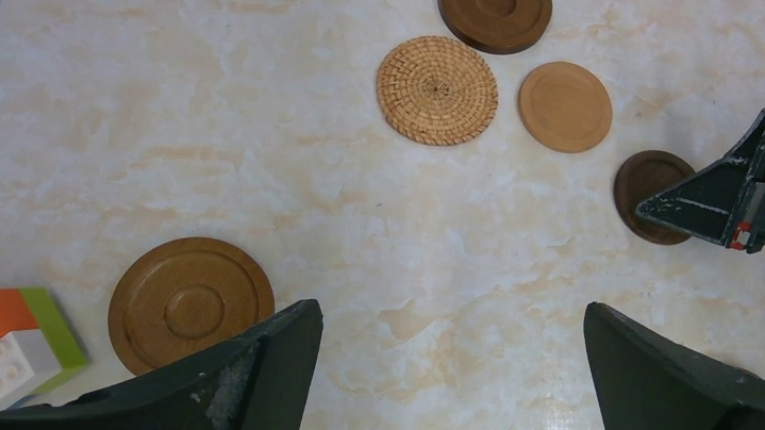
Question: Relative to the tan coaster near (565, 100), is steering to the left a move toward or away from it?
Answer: Away from.

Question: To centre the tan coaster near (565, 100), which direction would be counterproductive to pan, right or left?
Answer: Left.

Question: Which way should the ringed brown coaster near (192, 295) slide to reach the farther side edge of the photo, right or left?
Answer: Right.

